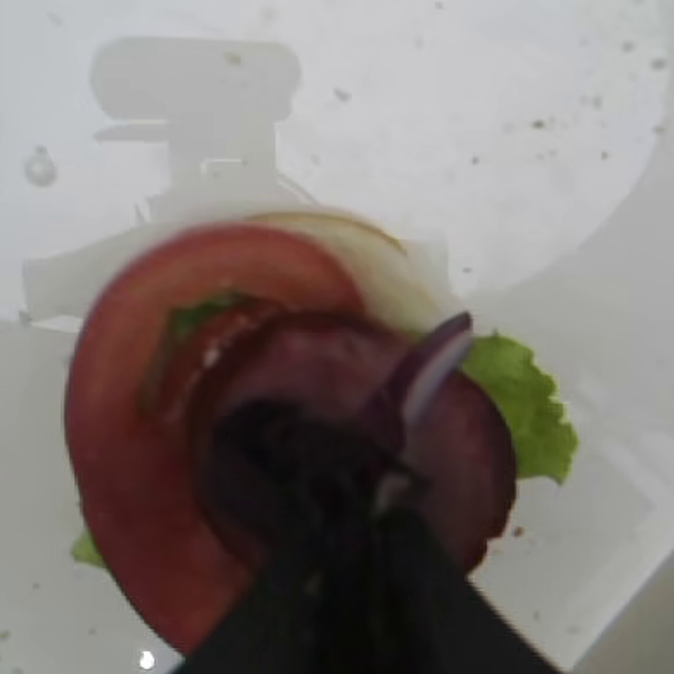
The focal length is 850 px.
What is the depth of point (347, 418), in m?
0.140
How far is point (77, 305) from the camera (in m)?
0.176
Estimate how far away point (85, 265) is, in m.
0.173
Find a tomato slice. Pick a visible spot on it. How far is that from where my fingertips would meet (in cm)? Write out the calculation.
Where the fingertips would meet: at (360, 571), depth ≈ 12.1 cm
Tomato slice: at (181, 579), depth ≈ 16.7 cm
Ahead = object depth - fingertip depth = 16.7 - 12.1 = 4.6 cm
Right of the fingertips ≈ -3.5 cm
Down from the fingertips ≈ 1.2 cm
Total distance = sqrt(ahead^2 + right^2 + down^2) = sqrt(4.6^2 + (-3.5)^2 + 1.2^2) = 5.9 cm
